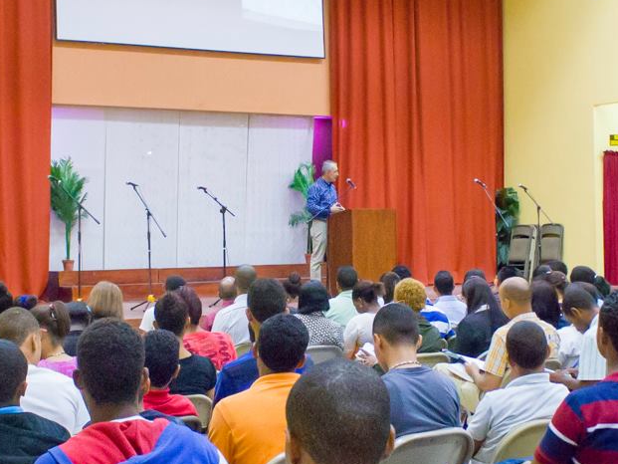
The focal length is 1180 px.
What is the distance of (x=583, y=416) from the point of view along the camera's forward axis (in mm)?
3156

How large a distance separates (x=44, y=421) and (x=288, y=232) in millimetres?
10699

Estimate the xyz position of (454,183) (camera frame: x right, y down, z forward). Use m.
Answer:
(1.81, -0.60, 14.59)

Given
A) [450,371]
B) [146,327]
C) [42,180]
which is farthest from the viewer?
[42,180]

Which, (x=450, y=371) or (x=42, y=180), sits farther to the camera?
(x=42, y=180)

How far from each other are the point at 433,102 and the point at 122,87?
4.10 metres

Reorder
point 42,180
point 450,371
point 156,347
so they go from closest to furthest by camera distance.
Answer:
point 156,347, point 450,371, point 42,180

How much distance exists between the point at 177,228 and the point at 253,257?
103 cm

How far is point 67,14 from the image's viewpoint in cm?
1183

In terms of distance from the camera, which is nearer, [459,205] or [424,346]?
[424,346]

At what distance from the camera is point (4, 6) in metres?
11.5

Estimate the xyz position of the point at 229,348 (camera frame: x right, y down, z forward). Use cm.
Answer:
(-39, 58, 588)

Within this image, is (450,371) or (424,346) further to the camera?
(424,346)

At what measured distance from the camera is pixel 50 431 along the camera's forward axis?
3117 millimetres

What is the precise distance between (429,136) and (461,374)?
9388mm

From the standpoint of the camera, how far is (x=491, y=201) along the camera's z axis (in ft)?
49.2

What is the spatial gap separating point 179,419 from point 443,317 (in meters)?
3.90

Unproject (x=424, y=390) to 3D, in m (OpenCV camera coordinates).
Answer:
(0.38, 0.53, 3.90)

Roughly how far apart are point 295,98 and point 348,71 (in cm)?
80

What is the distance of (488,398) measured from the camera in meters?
3.96

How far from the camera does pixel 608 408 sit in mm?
3151

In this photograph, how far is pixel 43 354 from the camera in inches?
193

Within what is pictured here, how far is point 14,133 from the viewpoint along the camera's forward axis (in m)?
11.6
